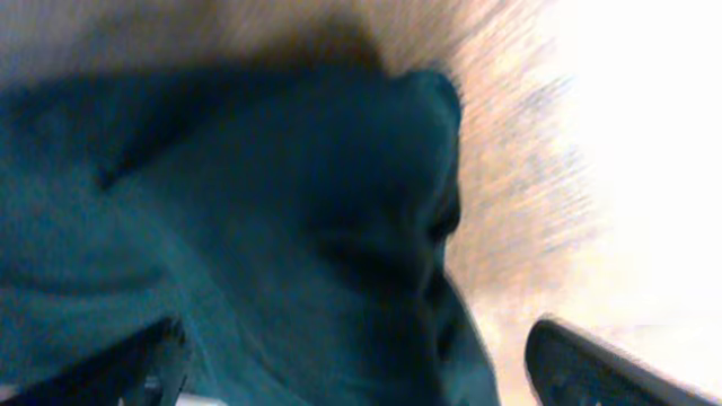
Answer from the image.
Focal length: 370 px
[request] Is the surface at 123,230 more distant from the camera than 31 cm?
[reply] no
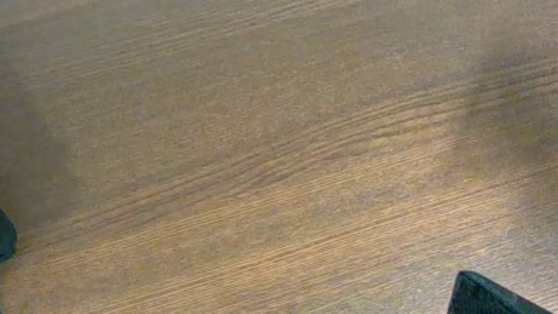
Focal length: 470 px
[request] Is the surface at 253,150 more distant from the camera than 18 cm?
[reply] yes
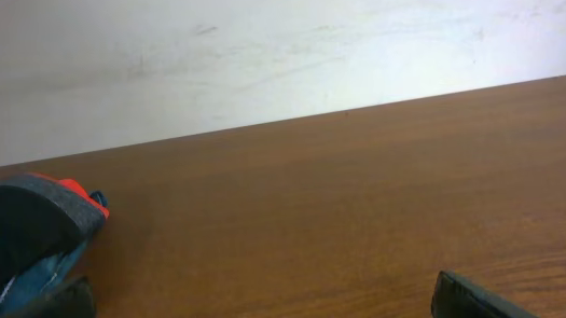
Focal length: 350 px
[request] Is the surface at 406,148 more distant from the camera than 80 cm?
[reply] no
